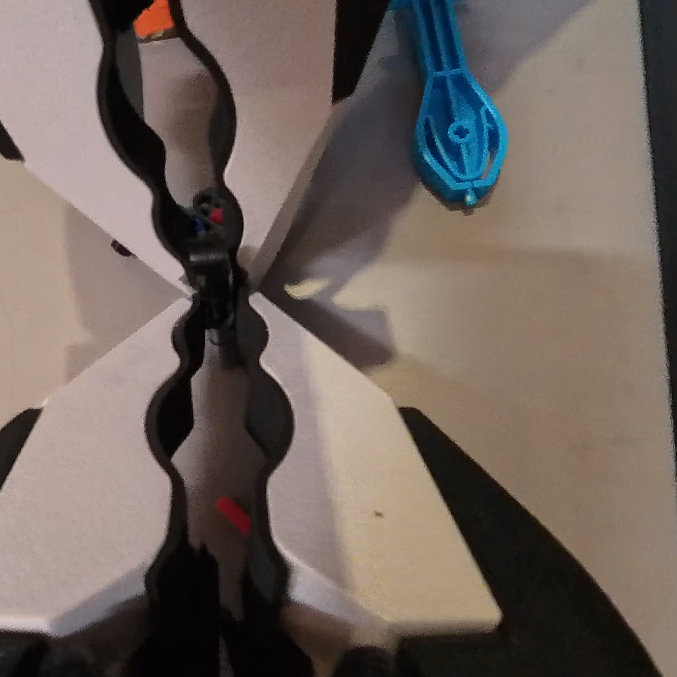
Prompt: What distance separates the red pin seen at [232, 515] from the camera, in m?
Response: Approximately 0.141 m

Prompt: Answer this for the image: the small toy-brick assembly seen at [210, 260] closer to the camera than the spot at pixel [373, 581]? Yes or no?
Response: No

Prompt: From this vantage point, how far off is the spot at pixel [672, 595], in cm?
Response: Approximately 14.8 cm

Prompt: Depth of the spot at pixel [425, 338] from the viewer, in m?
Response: Approximately 0.168 m

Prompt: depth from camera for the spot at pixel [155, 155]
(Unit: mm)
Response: Approximately 116 mm

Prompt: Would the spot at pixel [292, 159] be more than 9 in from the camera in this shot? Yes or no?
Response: No

